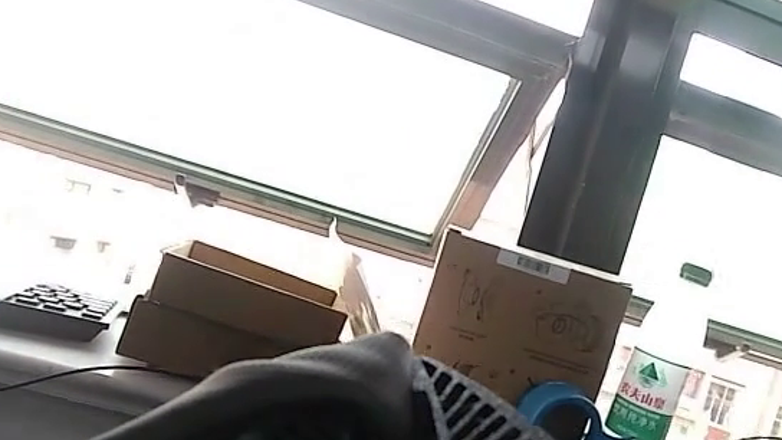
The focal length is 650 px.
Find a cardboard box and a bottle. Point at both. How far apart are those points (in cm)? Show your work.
Cardboard box: pixel (529, 314), depth ≈ 56.9 cm
Bottle: pixel (647, 401), depth ≈ 55.1 cm
Difference in the image plane ≈ 12.0 cm
Depth difference = 56.9 − 55.1 = 1.8 cm
Straight-line distance = √(difference in the image plane² + depth difference²) = √(12.0² + 1.8²) = 12.1 cm
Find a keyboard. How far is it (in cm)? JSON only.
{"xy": [48, 308], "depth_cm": 57.8}
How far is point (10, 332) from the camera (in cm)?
53.9
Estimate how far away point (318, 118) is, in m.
0.911
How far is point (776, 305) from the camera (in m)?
1.136
